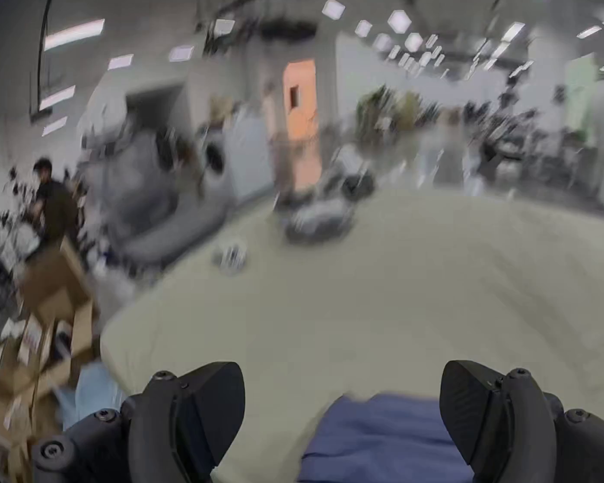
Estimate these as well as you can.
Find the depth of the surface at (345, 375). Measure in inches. 14
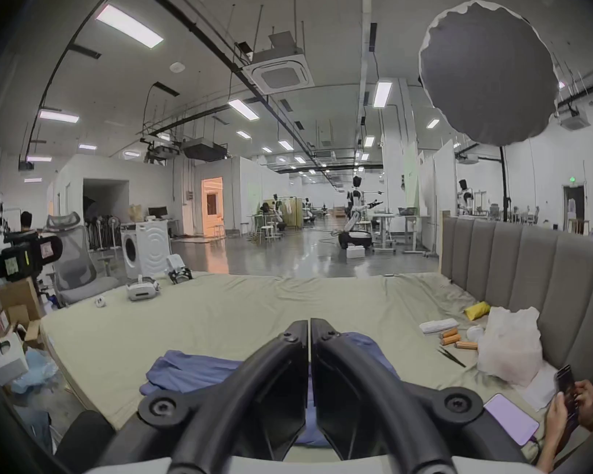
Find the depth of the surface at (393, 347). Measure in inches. 21
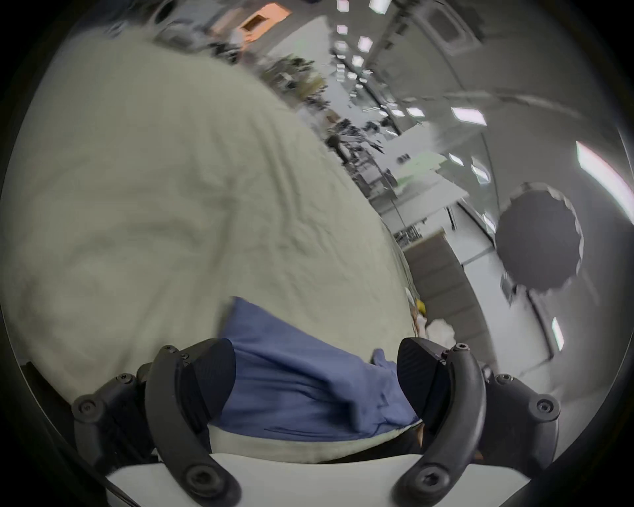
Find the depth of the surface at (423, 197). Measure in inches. 120
